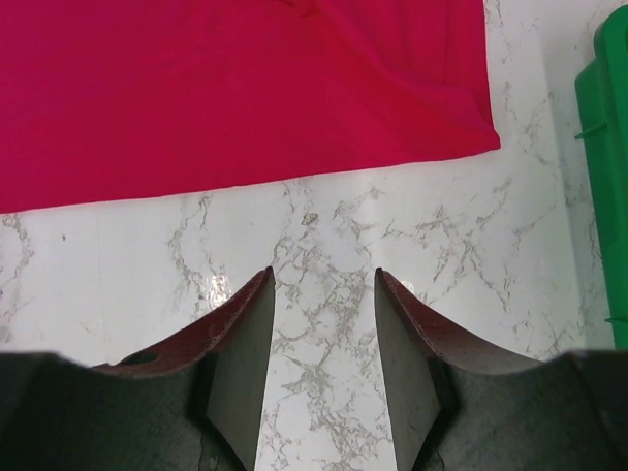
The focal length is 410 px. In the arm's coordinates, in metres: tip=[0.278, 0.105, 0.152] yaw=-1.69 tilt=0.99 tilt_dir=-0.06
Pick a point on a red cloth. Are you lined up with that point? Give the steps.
Red cloth: pixel (148, 86)
Going straight down, the gripper lands at: (342, 277)
Gap right in the picture ≈ -0.146 m
Gap up in the picture ≈ 0.146 m
Picture right, in the arm's axes = (cos(yaw), sin(yaw)) = (cos(-1.69), sin(-1.69)) = (-0.119, -0.993)
Picture up, in the arm's axes = (-sin(yaw), cos(yaw)) = (0.993, -0.119)
Move = gap right × picture right + gap up × picture up = -0.146 × (-0.119, -0.993) + 0.146 × (0.993, -0.119) = (0.162, 0.128) m
Target = tip + move = (0.278, 0.105) + (0.162, 0.128) = (0.440, 0.233) m
Distance to move = √(0.162² + 0.128²) = 0.206 m
Lined up (within 0.02 m)? 0.206 ≥ 0.02, so no
